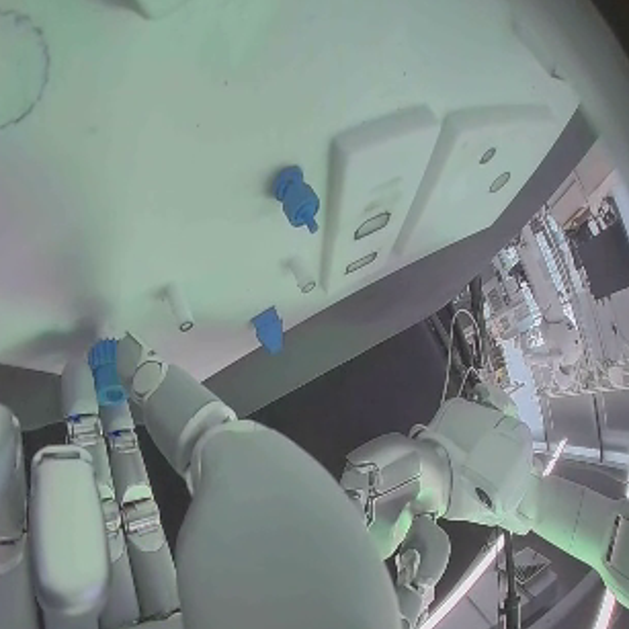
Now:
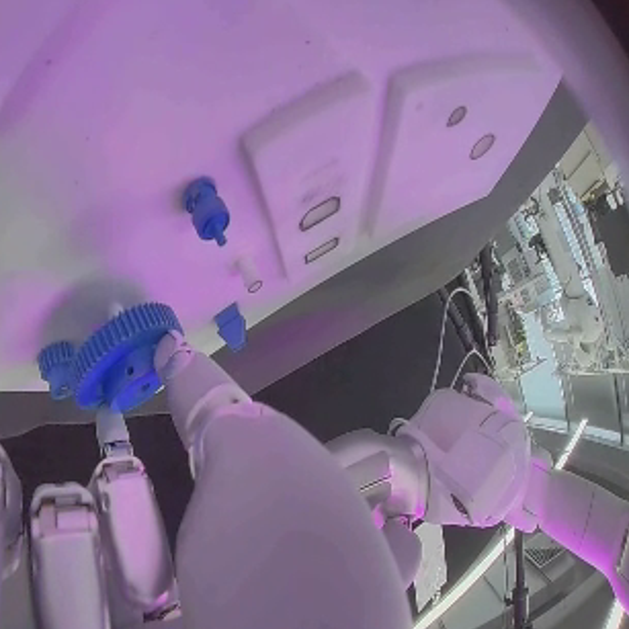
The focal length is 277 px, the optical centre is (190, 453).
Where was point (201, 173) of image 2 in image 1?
[295, 161]
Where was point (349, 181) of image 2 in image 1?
[402, 200]
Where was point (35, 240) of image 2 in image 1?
[129, 180]
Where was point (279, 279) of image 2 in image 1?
[319, 287]
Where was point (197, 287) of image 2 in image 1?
[249, 284]
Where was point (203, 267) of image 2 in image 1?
[262, 262]
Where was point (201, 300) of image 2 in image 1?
[249, 298]
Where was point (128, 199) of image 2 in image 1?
[229, 167]
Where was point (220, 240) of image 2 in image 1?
[311, 226]
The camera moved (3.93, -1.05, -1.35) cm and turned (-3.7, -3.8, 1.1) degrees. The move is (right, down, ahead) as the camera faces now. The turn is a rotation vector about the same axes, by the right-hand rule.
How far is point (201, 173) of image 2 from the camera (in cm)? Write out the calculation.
Same point in image 1: (295, 161)
Lens distortion: too large to triangulate
Estimated depth ≈ 8.3 cm
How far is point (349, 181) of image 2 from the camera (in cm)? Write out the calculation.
Same point in image 1: (402, 200)
Lens distortion: too large to triangulate
Estimated depth ≈ 9.7 cm
